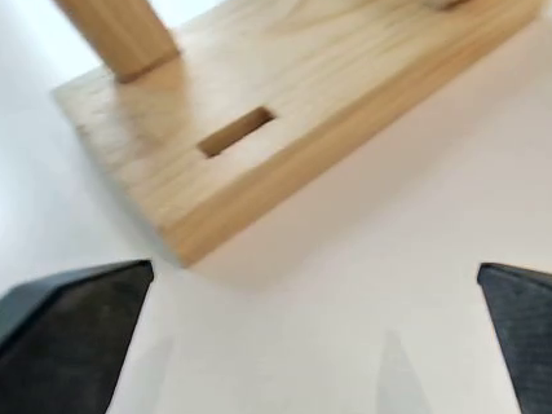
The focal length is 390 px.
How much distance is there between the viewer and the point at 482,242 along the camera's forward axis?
0.140 m

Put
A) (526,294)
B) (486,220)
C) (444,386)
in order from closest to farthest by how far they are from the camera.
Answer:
(526,294) → (444,386) → (486,220)

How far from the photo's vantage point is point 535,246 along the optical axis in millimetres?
135

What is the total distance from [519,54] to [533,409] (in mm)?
184

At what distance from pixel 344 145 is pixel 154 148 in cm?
8.2

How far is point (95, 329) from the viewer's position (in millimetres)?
77

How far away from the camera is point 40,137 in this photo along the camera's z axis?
23.3 cm

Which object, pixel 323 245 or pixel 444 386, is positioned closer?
pixel 444 386

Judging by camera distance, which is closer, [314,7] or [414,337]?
[414,337]

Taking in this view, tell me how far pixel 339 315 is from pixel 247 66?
12.8 centimetres

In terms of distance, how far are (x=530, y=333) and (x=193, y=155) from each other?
135mm

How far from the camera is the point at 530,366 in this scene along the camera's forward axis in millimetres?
74

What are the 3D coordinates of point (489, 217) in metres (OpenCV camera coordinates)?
(0.081, 0.004, 0.145)

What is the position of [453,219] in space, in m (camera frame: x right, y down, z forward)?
(0.068, 0.005, 0.148)

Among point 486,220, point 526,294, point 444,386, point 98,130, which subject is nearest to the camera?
point 526,294

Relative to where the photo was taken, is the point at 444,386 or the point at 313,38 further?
the point at 313,38

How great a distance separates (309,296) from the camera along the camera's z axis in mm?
139

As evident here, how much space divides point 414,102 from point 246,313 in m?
0.127

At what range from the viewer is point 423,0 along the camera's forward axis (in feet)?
0.684

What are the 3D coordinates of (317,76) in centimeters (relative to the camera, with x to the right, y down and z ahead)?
(1.9, -5.8, 18.5)

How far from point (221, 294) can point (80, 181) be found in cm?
10.3

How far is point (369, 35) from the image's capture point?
0.198 metres

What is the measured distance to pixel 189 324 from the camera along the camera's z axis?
143 millimetres
